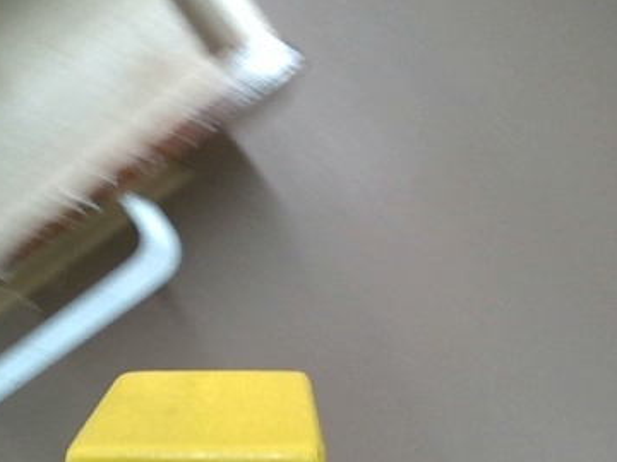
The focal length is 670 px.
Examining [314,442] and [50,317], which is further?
[50,317]

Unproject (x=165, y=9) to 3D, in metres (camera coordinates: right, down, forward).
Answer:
(-0.066, -0.102, 0.306)

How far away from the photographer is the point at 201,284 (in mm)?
423

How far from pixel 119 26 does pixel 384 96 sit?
19.1 centimetres

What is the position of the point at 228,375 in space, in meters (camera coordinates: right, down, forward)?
(-0.021, 0.037, 0.168)

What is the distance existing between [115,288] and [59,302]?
0.527 feet

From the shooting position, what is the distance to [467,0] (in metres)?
0.45

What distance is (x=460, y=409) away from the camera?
0.43 m

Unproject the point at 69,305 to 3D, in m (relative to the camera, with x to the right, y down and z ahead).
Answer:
(-0.154, 0.048, 0.414)

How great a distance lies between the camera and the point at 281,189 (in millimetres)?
430

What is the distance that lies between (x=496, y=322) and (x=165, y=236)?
24.7 centimetres

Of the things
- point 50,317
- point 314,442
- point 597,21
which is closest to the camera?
point 314,442

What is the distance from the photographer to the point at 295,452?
12.3 cm

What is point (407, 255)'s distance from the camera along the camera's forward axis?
17.15 inches

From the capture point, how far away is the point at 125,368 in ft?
1.36

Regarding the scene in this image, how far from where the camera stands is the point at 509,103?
0.45 metres

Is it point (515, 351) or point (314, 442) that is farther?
point (515, 351)

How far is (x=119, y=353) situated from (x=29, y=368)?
0.477 feet

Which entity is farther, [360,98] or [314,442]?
[360,98]

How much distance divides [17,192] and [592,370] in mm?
367

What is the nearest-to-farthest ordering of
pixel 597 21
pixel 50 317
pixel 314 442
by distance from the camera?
pixel 314 442
pixel 50 317
pixel 597 21

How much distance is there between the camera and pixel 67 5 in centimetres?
30.3

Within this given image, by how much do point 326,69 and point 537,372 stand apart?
24.0 cm
